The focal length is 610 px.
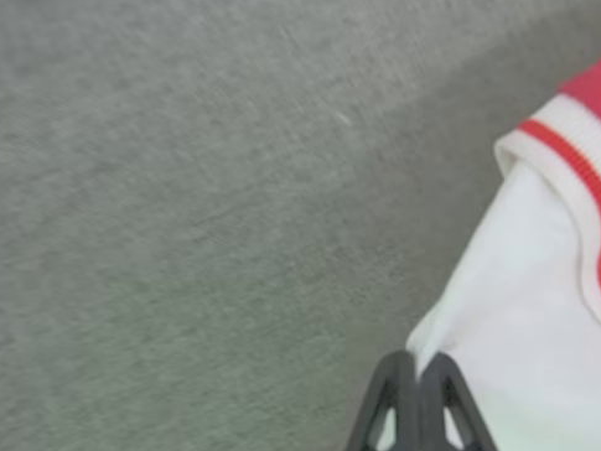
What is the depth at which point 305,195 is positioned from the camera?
14.9cm

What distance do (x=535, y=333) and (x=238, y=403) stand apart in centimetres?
7.2

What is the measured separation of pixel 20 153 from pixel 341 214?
0.245ft

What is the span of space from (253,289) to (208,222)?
19 millimetres

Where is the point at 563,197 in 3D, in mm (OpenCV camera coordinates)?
(53, -6, 117)

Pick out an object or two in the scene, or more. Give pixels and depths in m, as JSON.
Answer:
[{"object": "white sleeve", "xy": [574, 444], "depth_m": 0.115}]

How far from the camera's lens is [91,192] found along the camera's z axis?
0.503ft

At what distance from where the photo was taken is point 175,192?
0.497 ft

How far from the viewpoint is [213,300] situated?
0.149 m

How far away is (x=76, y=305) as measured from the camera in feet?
0.498

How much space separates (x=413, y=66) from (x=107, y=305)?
92 mm

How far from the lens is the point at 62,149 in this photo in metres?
0.155

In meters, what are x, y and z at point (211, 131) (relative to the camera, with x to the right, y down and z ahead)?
(-0.020, -0.022, 0.152)

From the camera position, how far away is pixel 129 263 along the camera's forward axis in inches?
5.96

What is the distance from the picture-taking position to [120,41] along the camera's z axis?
15.6 cm
